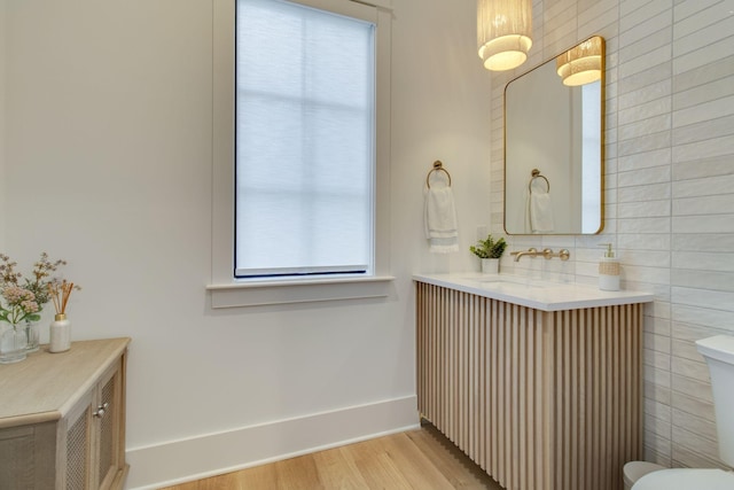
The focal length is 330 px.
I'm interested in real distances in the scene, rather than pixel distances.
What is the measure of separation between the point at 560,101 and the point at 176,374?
2380 mm

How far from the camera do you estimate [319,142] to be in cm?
186

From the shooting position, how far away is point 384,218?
1969mm

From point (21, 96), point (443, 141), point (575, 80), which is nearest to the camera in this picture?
point (21, 96)

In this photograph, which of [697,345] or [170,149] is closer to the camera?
[697,345]

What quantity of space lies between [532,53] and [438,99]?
0.59m

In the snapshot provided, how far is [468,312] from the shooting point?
1.65 meters

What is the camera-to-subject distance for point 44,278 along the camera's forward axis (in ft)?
4.64

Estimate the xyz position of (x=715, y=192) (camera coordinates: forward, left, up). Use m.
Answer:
(1.22, -1.27, 0.19)

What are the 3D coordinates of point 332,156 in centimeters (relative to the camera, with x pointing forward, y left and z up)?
(189, 20, 50)

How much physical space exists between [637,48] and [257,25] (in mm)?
1786

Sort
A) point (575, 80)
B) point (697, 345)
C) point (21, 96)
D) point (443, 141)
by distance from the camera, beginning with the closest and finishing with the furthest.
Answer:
point (697, 345)
point (21, 96)
point (575, 80)
point (443, 141)

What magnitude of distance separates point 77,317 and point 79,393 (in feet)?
2.04

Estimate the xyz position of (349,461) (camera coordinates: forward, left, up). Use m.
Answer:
(1.73, 0.09, -1.13)

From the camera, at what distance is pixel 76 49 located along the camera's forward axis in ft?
4.70

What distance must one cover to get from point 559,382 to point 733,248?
0.76 m

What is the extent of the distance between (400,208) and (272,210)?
2.47ft

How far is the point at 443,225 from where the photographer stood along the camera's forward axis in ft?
6.76

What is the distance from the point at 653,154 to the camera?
1396 mm

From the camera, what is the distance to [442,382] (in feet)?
6.07

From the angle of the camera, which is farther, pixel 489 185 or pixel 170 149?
pixel 489 185

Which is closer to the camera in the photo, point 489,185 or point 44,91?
point 44,91

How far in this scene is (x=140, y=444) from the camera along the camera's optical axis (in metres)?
1.53
